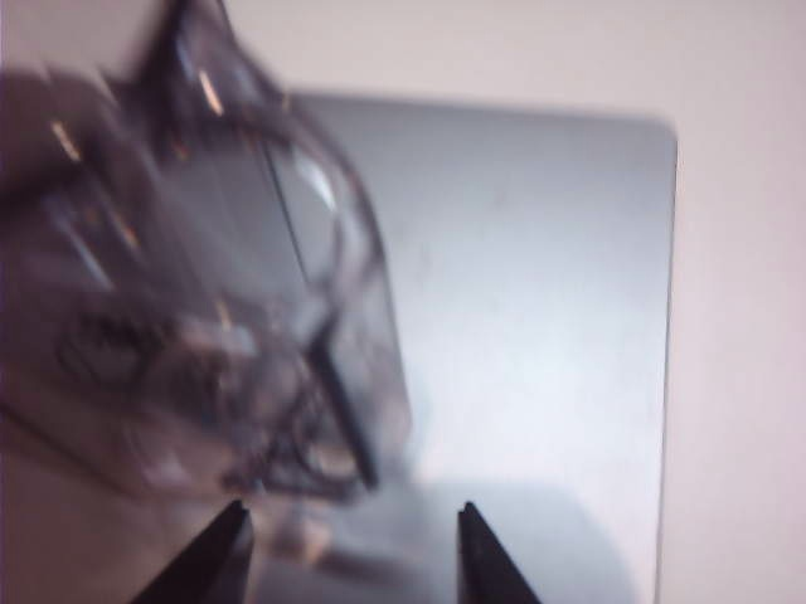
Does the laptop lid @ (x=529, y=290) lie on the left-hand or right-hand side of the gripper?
right
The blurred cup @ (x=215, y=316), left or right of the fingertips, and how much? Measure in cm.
left: 5.3 cm
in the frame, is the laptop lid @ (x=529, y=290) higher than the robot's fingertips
yes
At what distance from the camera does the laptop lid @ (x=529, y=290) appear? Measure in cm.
16.8 cm
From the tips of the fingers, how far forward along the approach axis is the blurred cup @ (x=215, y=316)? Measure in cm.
8.6 cm
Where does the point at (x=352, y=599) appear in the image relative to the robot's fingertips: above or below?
below
